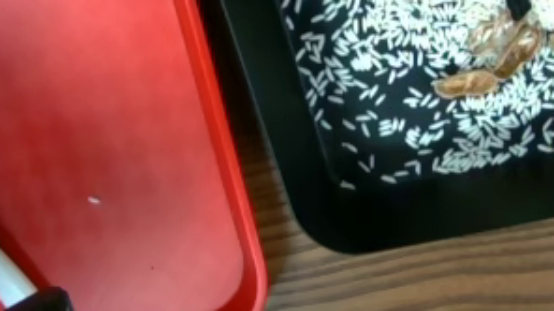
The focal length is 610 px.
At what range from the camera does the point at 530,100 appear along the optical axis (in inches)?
9.72

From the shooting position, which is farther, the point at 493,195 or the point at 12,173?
the point at 12,173

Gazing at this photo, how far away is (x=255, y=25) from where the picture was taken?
0.797 ft

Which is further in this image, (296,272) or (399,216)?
(296,272)

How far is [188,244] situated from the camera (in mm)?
311

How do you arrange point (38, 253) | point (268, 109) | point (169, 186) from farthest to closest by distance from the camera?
1. point (38, 253)
2. point (169, 186)
3. point (268, 109)

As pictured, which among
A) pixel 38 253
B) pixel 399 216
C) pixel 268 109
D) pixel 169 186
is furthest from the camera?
pixel 38 253

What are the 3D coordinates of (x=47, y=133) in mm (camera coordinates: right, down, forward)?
(-109, -11, 305)

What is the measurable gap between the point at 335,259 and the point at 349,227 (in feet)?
0.121

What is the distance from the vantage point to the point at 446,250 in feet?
0.935

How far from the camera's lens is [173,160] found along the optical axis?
0.295 meters

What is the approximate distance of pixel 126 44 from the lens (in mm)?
278

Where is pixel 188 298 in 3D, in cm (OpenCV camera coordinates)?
(-4.4, 7.2, 32.3)

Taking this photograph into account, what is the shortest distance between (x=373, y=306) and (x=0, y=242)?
0.195m

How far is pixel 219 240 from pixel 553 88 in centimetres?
17.0

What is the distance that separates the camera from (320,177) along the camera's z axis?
0.275 meters

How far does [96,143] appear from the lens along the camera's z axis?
0.987ft

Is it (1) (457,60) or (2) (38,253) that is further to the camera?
(2) (38,253)

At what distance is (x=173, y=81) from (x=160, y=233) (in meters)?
0.079

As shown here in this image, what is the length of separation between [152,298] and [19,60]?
5.32 inches

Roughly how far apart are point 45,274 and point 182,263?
0.077 metres

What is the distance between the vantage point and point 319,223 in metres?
0.260

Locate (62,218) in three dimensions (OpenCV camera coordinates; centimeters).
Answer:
(-10.7, 3.1, 32.2)
